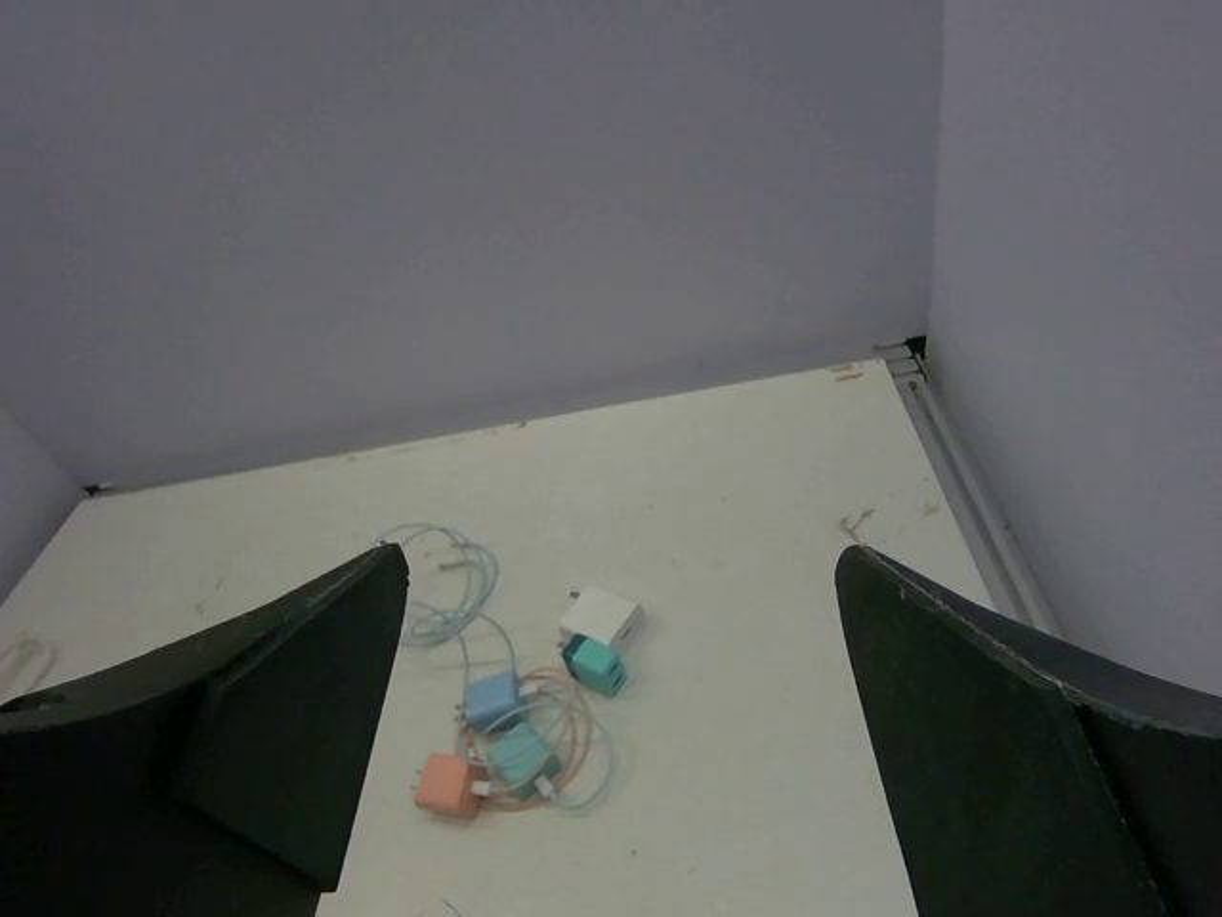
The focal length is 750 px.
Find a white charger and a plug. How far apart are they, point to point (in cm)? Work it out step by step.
White charger: at (600, 616), depth ≈ 65.6 cm
Plug: at (592, 660), depth ≈ 61.8 cm
Difference in the image plane ≈ 2.9 cm
Depth difference = 65.6 − 61.8 = 3.8 cm
Straight-line distance = √(difference in the image plane² + depth difference²) = √(2.9² + 3.8²) = 4.8 cm
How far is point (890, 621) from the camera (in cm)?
11.7
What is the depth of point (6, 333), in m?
0.909
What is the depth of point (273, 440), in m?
1.018
